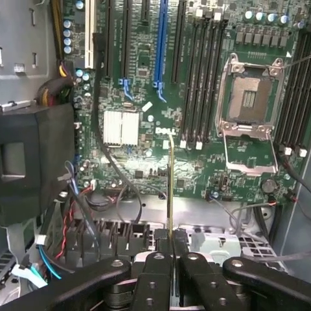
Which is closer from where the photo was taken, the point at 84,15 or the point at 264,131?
the point at 84,15

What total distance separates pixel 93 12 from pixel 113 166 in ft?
0.597

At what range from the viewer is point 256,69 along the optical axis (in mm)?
308

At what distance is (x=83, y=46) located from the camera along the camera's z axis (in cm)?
30.3

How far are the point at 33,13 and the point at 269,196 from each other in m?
0.361

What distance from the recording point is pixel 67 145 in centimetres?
28.9

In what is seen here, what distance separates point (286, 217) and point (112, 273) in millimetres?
356

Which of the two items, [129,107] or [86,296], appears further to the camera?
[129,107]

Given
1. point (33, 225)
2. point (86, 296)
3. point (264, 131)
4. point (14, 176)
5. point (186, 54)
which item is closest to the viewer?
point (86, 296)

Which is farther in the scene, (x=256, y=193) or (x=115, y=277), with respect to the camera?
(x=256, y=193)

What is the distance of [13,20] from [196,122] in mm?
217

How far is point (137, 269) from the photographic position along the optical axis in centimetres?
10.1

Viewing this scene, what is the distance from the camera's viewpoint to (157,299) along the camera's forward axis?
7.5 centimetres

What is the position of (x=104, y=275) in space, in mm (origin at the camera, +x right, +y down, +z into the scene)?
(-18, 43, 91)

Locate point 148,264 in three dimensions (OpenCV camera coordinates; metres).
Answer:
(-0.003, 0.043, 0.101)

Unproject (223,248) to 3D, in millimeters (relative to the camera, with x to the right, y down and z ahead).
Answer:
(79, 108, 293)

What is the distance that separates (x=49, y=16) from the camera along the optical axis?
277 millimetres

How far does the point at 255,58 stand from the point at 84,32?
0.677 ft

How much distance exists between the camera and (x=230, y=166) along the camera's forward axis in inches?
11.49

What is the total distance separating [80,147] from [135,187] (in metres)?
0.093

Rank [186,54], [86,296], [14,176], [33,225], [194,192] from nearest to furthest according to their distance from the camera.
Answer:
[86,296]
[14,176]
[33,225]
[186,54]
[194,192]

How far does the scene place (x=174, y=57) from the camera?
300 mm

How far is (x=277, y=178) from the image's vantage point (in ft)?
1.161
